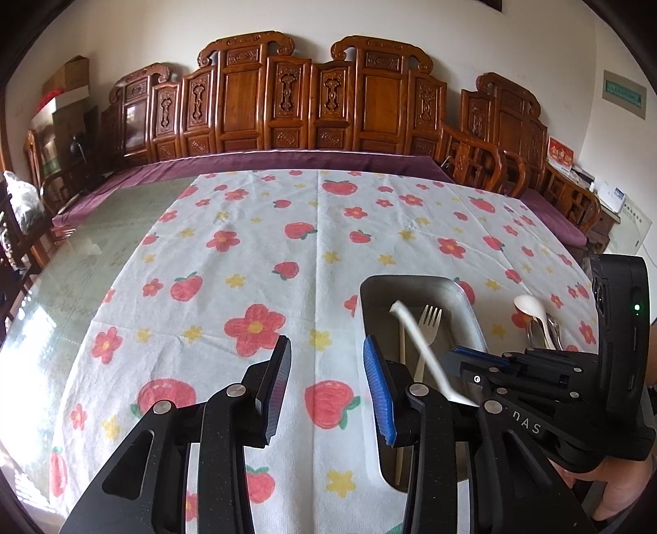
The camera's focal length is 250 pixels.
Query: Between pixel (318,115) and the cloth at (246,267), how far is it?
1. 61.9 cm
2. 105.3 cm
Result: 2. 105.3 cm
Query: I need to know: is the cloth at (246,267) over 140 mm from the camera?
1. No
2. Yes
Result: 2. Yes
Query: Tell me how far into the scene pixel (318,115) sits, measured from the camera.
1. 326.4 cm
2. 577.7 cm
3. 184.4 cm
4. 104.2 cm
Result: 4. 104.2 cm
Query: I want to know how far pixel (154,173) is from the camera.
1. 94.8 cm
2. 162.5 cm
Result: 1. 94.8 cm
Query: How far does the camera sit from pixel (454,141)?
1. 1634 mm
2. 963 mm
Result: 2. 963 mm
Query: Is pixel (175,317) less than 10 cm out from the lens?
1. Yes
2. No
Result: 2. No
